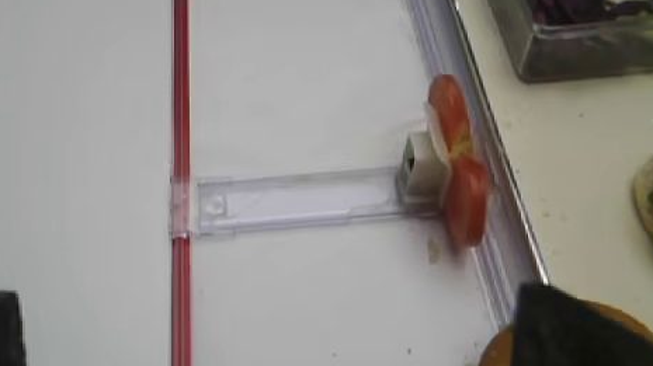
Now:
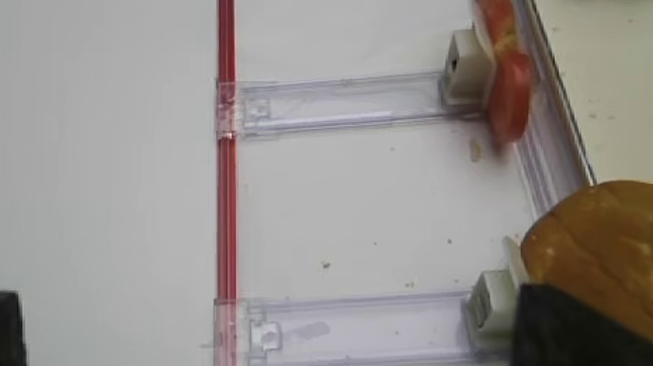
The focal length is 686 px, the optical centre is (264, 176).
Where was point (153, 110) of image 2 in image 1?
[104, 207]
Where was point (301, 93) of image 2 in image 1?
[257, 189]
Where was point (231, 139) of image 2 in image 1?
[185, 239]
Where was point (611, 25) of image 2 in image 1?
[562, 120]
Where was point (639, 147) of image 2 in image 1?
[594, 249]
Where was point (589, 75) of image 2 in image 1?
[542, 172]
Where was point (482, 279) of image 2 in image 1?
out of view
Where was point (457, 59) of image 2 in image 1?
[413, 159]
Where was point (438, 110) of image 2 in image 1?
[395, 207]
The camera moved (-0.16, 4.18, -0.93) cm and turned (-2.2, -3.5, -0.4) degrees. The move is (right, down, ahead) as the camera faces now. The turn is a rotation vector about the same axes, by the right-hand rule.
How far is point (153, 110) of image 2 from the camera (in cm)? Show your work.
In image 1: (104, 207)
Lens distortion: small
Without the rotation = (104, 207) rotated by (2.2, 3.5, 0.4) degrees = (148, 179)
Disparity in y = 179 - 110 = 69 px
Pixels from centre = 179 - 176 = 3 px
Depth = (focal length × move down - pixels from centre × move ahead) / disparity = (686 × 4.18 - 3 × (-0.93)) / 69 = (2867.48 - (-2.79)) / 69 = 2870.27 / 69 = 41.6 cm
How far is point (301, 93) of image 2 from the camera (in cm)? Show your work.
In image 1: (257, 189)
Lens distortion: small
Without the rotation = (257, 189) rotated by (2.2, 3.5, 0.4) degrees = (299, 163)
Disparity in y = 163 - 93 = 70 px
Pixels from centre = 163 - 176 = -13 px
Depth = (focal length × move down - pixels from centre × move ahead) / disparity = (686 × 4.18 - (-13) × (-0.93)) / 70 = (2867.48 - 12.09) / 70 = 2855.39 / 70 = 40.8 cm
